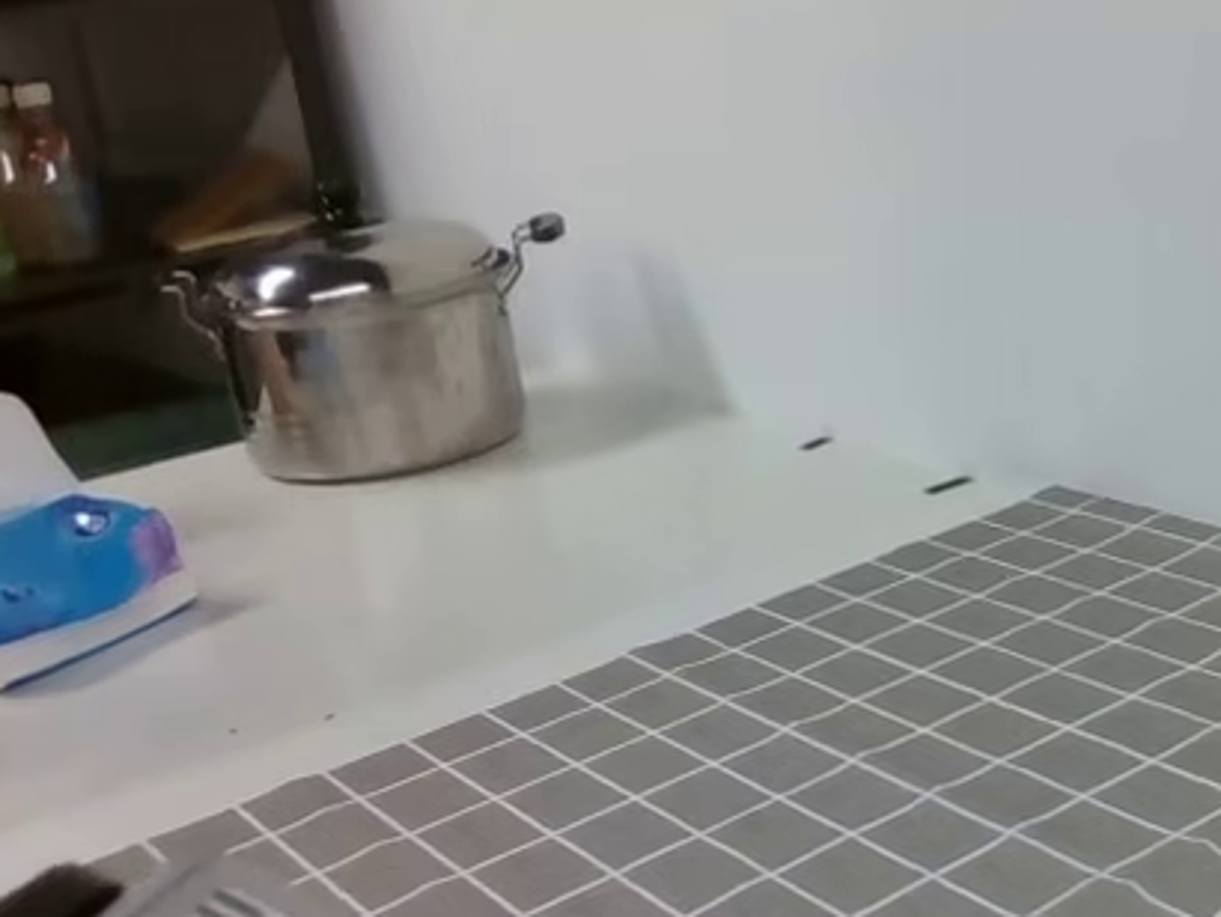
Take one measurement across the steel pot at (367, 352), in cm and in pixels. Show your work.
Actual span ~ 16.2 cm
Edge pixels: (361, 230), (405, 471)
Span in pixels = sqrt((405 - 361)**2 + (471 - 230)**2) = 245 px
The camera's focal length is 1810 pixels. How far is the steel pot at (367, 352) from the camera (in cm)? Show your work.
Depth = focal length * actual span / span in pixels = 1810 * 16.2 / 245 = 119.7 cm
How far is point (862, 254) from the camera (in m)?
1.129
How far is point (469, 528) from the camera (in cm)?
109.3
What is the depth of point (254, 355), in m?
1.188
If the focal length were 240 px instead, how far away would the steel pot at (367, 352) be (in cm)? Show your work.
Depth = focal length * actual span / span in pixels = 240 * 16.2 / 245 = 15.9 cm
